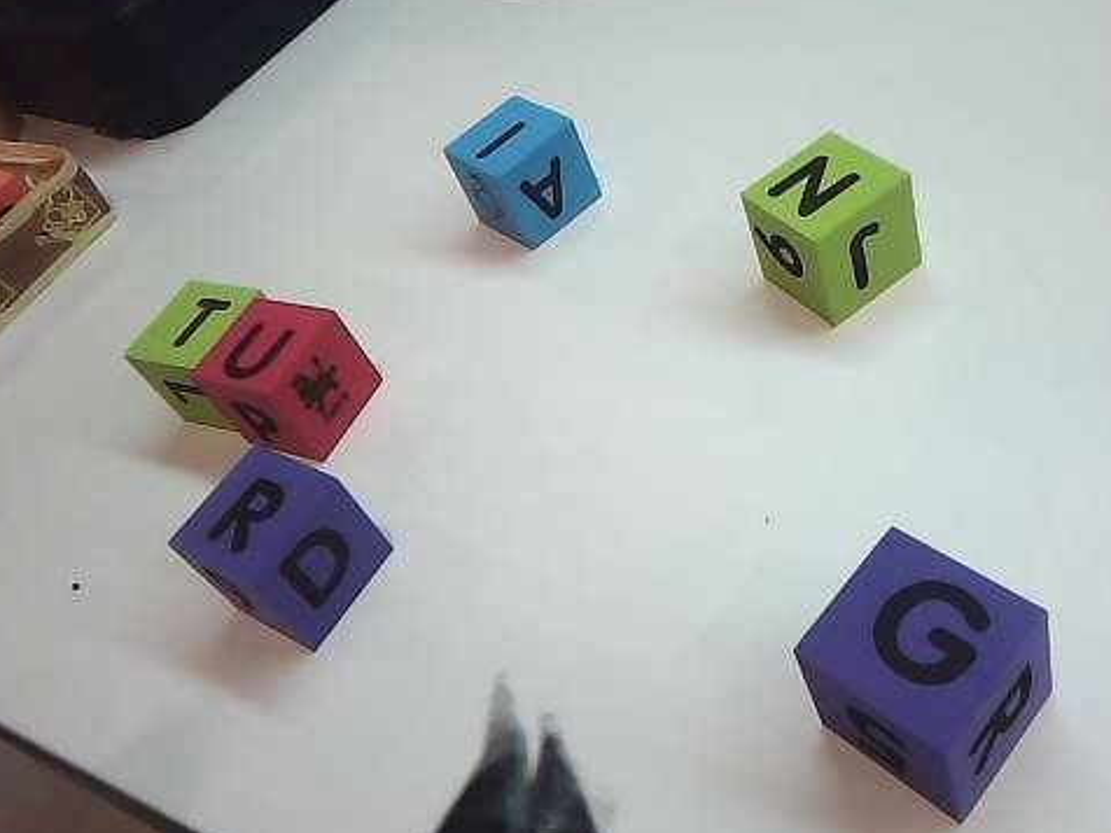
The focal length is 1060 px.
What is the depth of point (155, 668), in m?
0.44
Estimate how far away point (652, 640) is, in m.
0.38
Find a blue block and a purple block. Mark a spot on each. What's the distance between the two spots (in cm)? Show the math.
Blue block: pixel (523, 169), depth ≈ 52.3 cm
Purple block: pixel (923, 659), depth ≈ 29.5 cm
Gap in the image plane ≈ 21.8 cm
Depth gap = 52.3 − 29.5 = 22.8 cm
Distance = √(gap in the image plane² + depth gap²) = √(21.8² + 22.8²) = 31.5 cm
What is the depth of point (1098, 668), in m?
0.33
